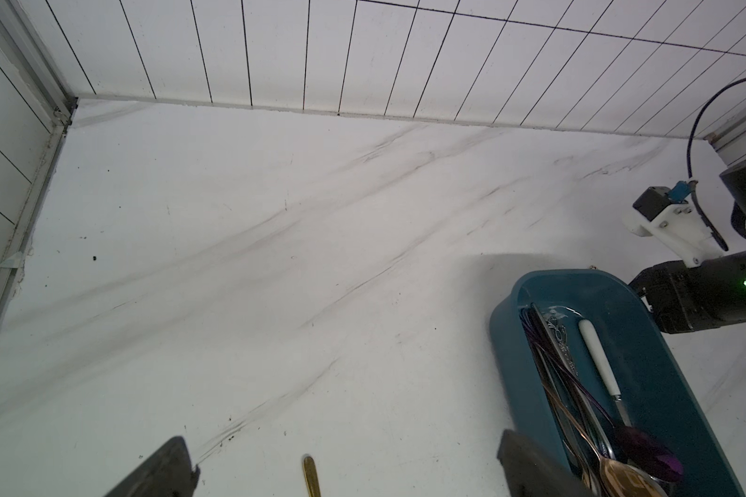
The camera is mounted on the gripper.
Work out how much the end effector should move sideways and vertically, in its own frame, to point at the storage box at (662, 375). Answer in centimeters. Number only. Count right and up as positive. (32, -14)
